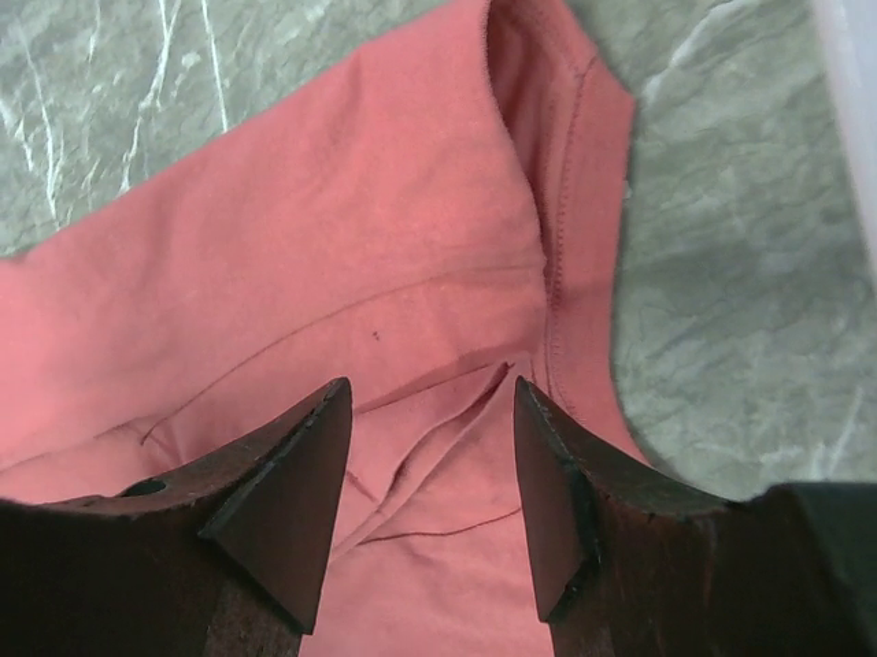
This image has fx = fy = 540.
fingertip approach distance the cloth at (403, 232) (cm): 7.2
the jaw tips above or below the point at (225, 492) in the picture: above
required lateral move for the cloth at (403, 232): left
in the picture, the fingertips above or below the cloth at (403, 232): below
